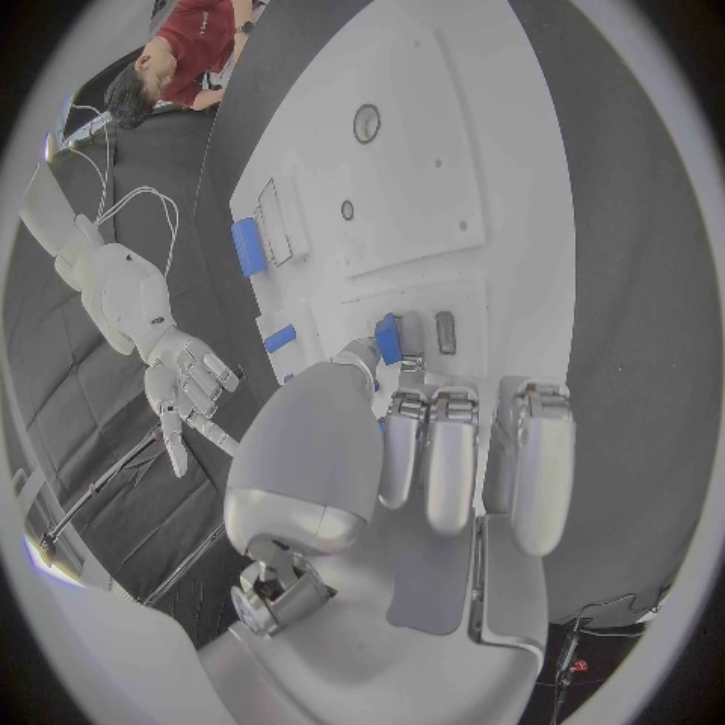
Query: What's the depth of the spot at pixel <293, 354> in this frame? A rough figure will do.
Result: 0.27 metres
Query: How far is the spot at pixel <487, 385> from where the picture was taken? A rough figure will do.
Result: 0.13 metres
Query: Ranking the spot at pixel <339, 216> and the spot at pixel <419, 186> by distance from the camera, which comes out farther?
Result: the spot at pixel <339, 216>
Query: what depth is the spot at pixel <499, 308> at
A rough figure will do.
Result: 0.11 metres
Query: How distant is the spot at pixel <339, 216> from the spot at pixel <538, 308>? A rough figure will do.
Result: 0.15 metres
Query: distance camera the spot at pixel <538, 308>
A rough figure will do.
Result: 0.09 metres
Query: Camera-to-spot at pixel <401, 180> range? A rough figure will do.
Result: 0.10 metres
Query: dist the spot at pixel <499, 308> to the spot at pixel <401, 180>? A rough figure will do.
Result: 0.09 metres
